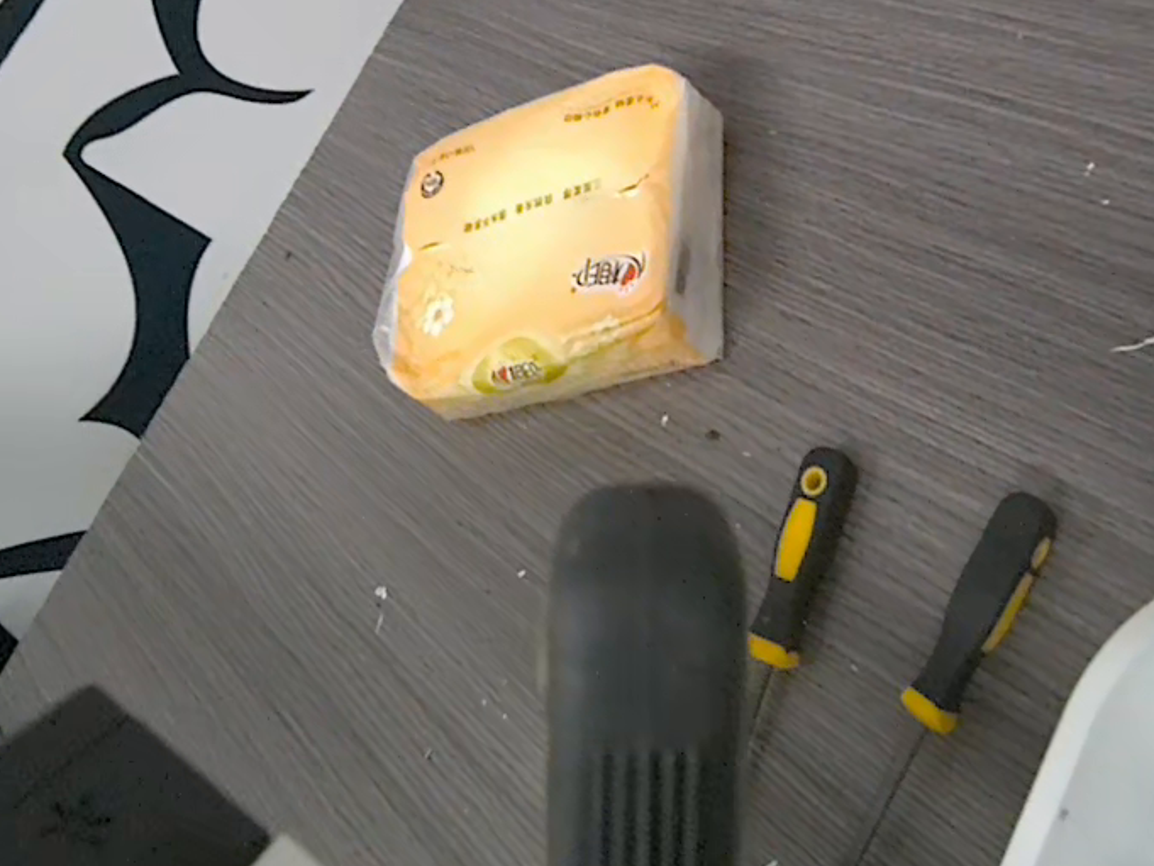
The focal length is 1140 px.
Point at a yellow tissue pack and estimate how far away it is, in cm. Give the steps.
Location: (556, 238)
Opposite edges: (519, 107), (587, 390)
Size in the image = √((587 - 519)² + (390 - 107)²) = 291 px
Physical size ≈ 11.0 cm
Depth = focal length × physical size / size in the image = 1140 × 11.0 / 291 = 43.1 cm
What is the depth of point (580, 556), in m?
0.076
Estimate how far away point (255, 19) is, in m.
0.621
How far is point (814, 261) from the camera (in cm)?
39.0
